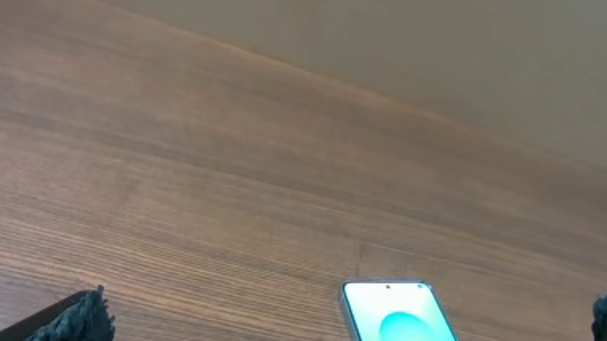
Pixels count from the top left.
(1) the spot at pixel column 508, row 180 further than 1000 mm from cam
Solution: No.
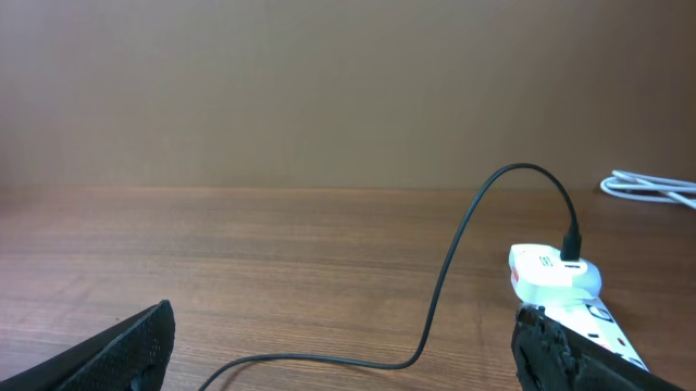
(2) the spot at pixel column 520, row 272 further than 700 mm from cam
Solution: No.
